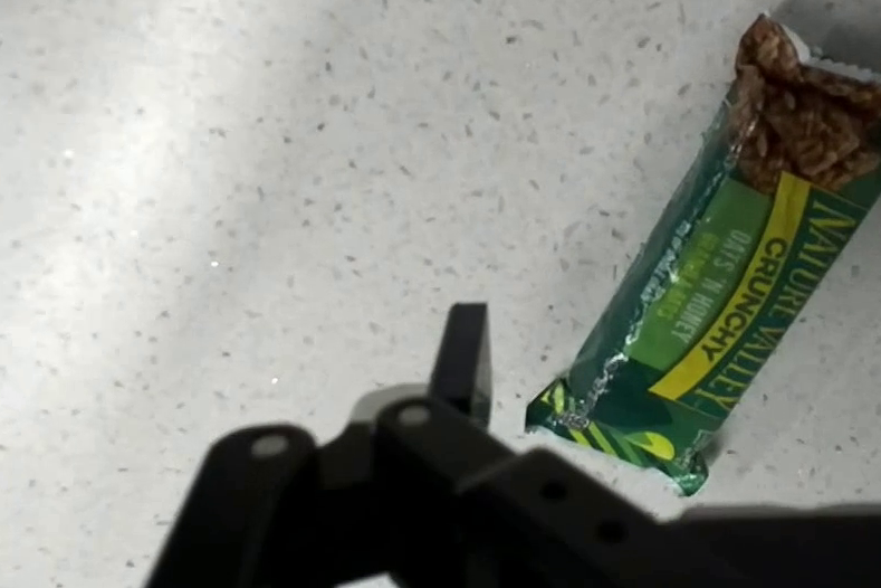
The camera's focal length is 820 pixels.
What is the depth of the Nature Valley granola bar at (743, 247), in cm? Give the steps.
Physical size ≈ 10.8 cm
Edge pixels: (622, 459), (849, 66)
Size in pixels = √((849 − 622)² + (459 − 66)²) = 454 px
Distance = focal length × physical size ÷ size in pixels = 820 × 10.8 ÷ 454 = 19.5 cm
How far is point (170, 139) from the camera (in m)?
0.209
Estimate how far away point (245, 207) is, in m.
0.214
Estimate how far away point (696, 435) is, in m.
0.205
